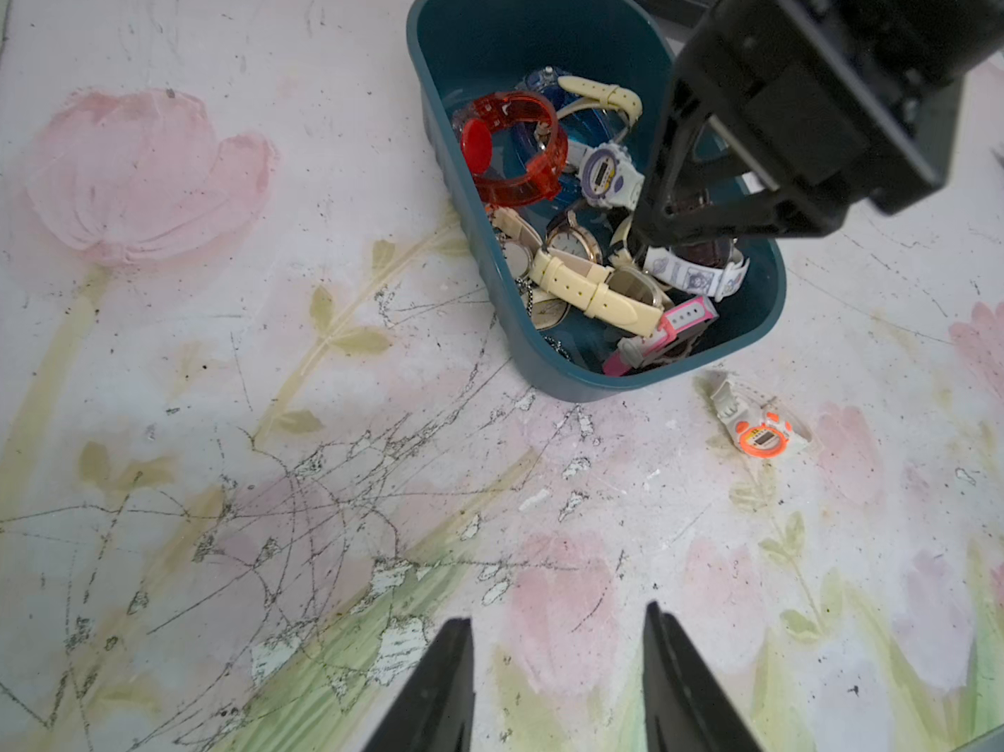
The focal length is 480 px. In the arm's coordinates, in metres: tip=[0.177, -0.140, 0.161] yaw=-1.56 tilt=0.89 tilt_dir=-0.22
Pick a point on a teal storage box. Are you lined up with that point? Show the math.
Teal storage box: pixel (492, 28)
Where the gripper would land if lowered straight down: (473, 608)
Gap right in the image ≈ -0.016 m, after correcting for the viewing angle (in raw pixels, the point is right of the landing spot)
Gap up in the image ≈ 0.309 m
Image right, in the arm's axes = (cos(yaw), sin(yaw)) = (cos(-1.56), sin(-1.56)) = (0.011, -1.000)
Image up, in the arm's axes = (-sin(yaw), cos(yaw)) = (1.000, 0.011)
Move = gap right × image right + gap up × image up = -0.016 × (0.011, -1.000) + 0.309 × (1.000, 0.011) = (0.309, 0.019) m
New position = tip + move = (0.177, -0.140) + (0.309, 0.019) = (0.486, -0.121) m
Distance to move = √(0.309² + 0.019²) = 0.310 m
Lined up (within 0.02 m)? 0.310 ≥ 0.02, so no
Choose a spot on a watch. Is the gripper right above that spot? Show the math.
Watch: pixel (567, 275)
Where the gripper would land if lowered straight down: (473, 608)
Gap right in the image ≈ 0.030 m
Gap up in the image ≈ 0.145 m
Image right, in the arm's axes = (cos(yaw), sin(yaw)) = (cos(-1.56), sin(-1.56)) = (0.011, -1.000)
Image up, in the arm's axes = (-sin(yaw), cos(yaw)) = (1.000, 0.011)
Move = gap right × image right + gap up × image up = 0.030 × (0.011, -1.000) + 0.145 × (1.000, 0.011) = (0.145, -0.028) m
New position = tip + move = (0.177, -0.140) + (0.145, -0.028) = (0.322, -0.168) m
Distance to move = √(0.145² + (-0.028)²) = 0.148 m
Lined up (within 0.02 m)? 0.148 ≥ 0.02, so no
